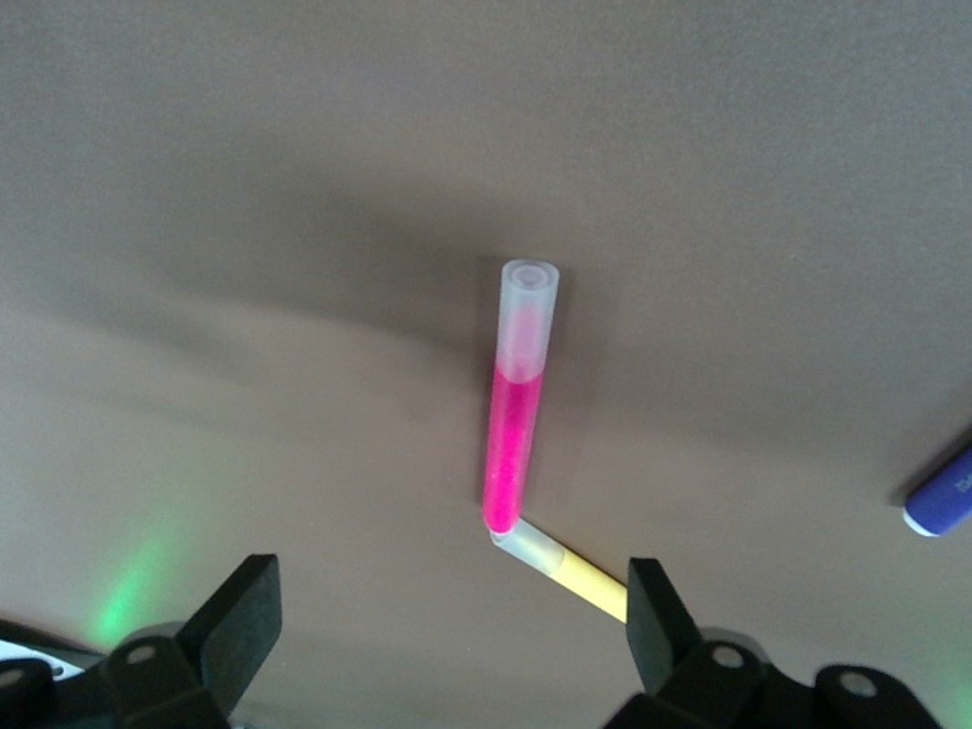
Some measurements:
[request] gripper to the pink marker at column 515, row 439: go left or go right?
[reply] right
[request] How far ahead of your fingertips is the pink marker at column 515, row 439, counting only the way the gripper faces, in cm? No need to be exact. Just the number.
[reply] 4
[request] In the gripper frame, where vertically is the pink marker at column 515, row 439 compared with the gripper's line of pointing, in cm? No need to be exact. Just the number. Positive means up.
[reply] 3
